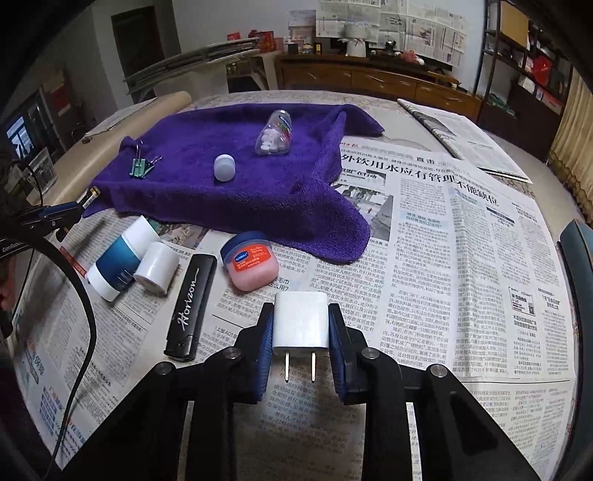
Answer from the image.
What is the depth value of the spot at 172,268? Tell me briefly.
153mm from the camera.
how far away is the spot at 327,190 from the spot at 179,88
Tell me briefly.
Looks like 1672mm.
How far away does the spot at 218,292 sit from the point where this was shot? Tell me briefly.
Close to 156mm.
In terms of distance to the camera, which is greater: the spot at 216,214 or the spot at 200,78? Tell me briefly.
The spot at 200,78 is more distant.
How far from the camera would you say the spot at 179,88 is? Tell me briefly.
About 1101mm from the camera.
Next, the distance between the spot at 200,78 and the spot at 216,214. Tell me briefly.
Best guess: 1514mm.
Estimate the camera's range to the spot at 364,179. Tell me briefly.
Estimated at 221mm.
